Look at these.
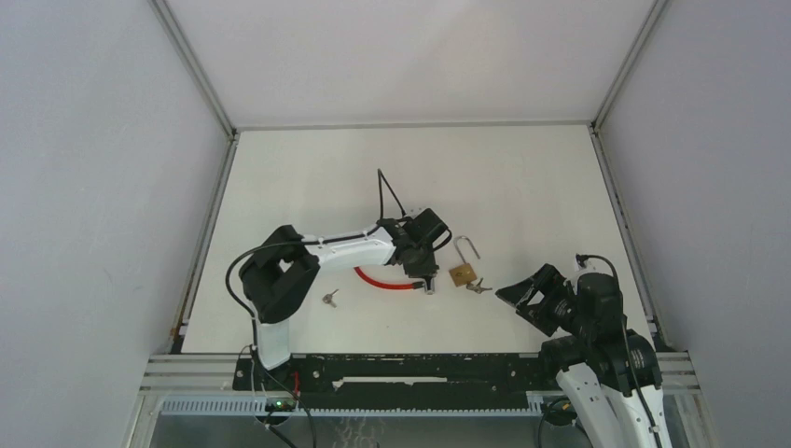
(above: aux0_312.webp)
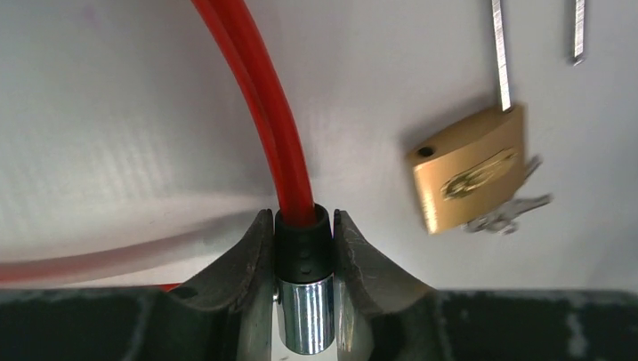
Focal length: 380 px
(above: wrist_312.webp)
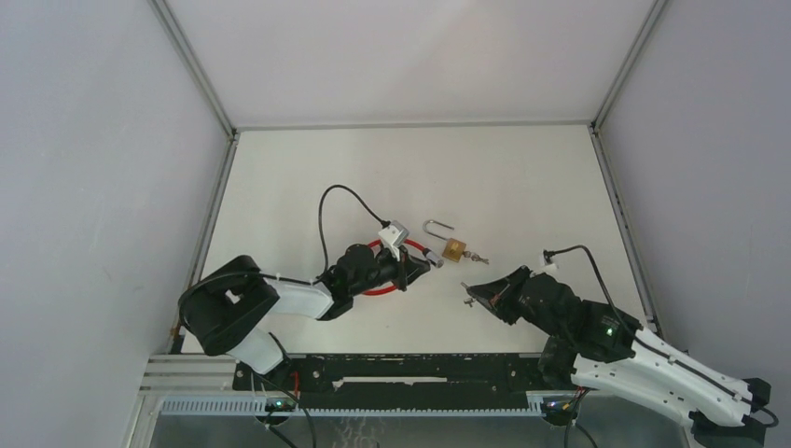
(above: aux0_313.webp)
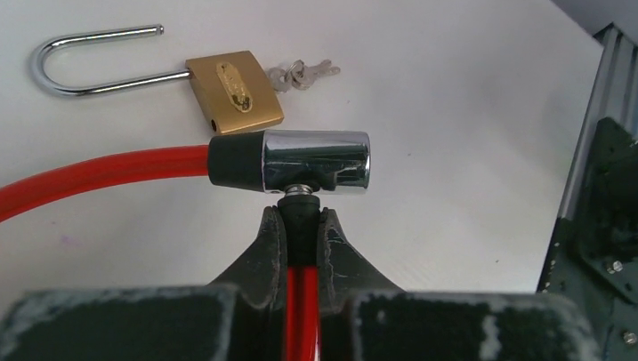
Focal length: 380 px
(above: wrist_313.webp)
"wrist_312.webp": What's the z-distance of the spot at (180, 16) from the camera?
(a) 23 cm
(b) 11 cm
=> (b)
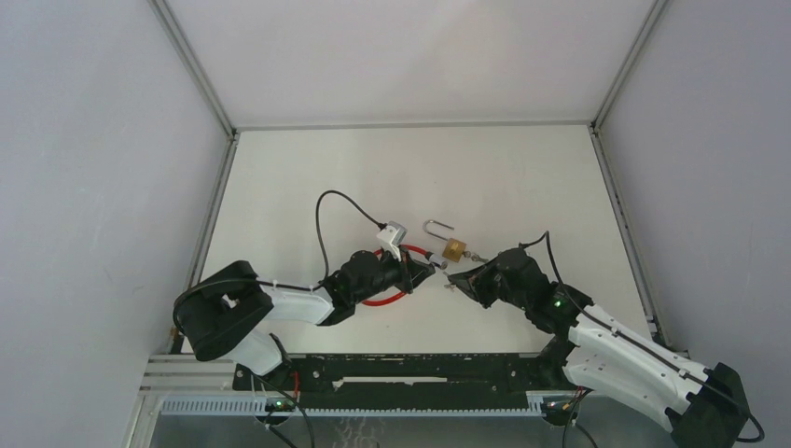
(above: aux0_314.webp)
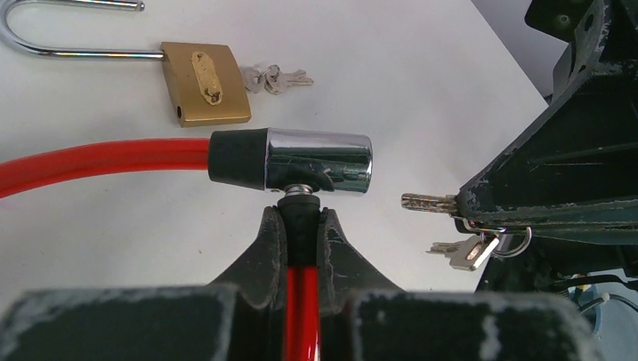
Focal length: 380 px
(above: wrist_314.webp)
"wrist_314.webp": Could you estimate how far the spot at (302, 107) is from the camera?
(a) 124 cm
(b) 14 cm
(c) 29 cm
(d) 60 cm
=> (c)
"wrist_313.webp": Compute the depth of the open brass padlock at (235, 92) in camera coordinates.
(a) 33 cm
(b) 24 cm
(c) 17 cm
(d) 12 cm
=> (b)
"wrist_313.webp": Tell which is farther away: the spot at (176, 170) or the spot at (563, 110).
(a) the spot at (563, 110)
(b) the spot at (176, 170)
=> (a)
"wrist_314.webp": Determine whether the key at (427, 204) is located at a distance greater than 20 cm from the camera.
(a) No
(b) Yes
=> (a)
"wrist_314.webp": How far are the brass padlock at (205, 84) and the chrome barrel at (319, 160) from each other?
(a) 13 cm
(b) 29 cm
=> (a)
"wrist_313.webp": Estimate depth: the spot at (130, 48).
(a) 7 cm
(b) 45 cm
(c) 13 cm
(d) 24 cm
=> (d)
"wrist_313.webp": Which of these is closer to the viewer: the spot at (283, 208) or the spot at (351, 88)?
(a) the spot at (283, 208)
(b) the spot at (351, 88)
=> (a)
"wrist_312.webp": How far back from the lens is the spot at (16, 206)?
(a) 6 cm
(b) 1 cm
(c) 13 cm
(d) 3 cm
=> (c)
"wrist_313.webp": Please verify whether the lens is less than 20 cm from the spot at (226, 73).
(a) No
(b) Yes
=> (a)
